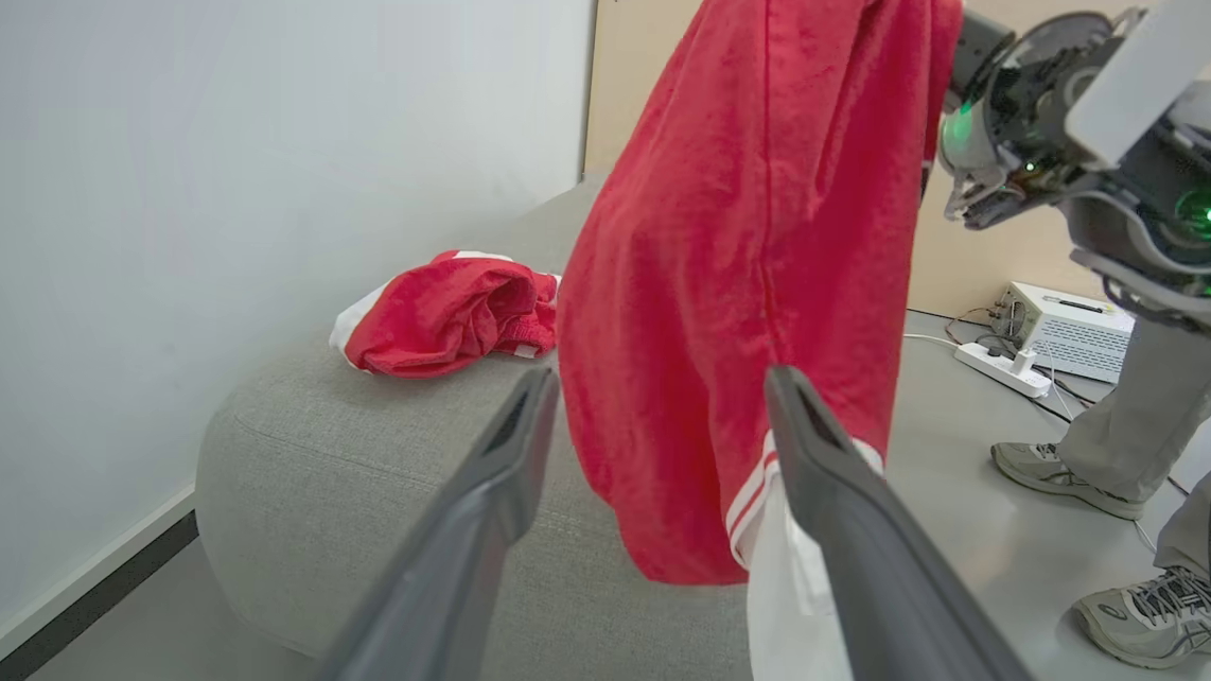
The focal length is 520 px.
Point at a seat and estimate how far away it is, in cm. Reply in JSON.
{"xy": [320, 444], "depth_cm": 38.1}
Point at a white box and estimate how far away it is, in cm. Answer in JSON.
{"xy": [1064, 328], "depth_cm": 132.2}
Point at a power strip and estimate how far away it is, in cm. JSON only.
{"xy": [1003, 365], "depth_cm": 133.2}
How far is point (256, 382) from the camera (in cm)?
42.2
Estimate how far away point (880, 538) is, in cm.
6.9
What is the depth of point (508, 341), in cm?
44.9
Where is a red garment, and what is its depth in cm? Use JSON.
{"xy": [744, 203], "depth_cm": 17.9}
